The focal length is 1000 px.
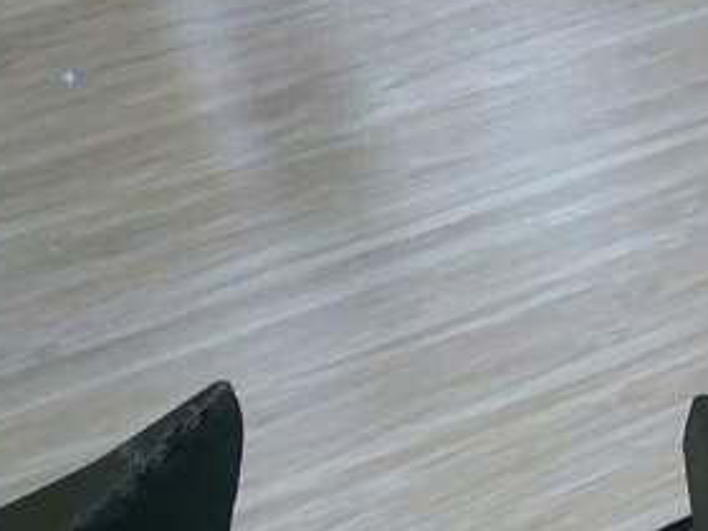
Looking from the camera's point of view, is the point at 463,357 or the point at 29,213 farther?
the point at 463,357

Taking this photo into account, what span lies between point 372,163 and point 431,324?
2.02 inches

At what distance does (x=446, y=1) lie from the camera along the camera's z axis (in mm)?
275

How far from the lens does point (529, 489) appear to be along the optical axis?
12.39 inches

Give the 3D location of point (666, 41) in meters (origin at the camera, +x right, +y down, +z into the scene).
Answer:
(0.094, -0.067, 0.291)

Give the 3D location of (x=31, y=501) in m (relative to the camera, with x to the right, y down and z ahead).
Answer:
(-0.033, 0.025, 0.108)

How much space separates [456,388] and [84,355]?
0.11m

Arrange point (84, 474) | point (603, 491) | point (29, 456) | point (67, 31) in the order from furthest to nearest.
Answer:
point (603, 491), point (29, 456), point (67, 31), point (84, 474)

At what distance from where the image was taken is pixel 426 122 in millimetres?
281

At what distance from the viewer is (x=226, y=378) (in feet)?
0.94

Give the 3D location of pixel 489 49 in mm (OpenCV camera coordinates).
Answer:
(39, -61, 280)

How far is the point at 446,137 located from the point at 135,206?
86 mm

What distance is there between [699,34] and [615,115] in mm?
36

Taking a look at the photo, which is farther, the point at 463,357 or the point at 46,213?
the point at 463,357

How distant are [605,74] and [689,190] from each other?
4.7 centimetres

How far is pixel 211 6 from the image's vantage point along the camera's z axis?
0.26 m

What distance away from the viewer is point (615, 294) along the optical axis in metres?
0.31

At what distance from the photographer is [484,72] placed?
0.28 meters

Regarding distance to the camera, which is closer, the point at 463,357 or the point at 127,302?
the point at 127,302

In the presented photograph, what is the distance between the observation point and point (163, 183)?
270 millimetres

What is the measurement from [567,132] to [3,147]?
6.00 inches

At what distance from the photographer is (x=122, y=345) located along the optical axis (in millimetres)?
277

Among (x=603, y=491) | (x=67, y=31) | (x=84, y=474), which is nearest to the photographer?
(x=84, y=474)
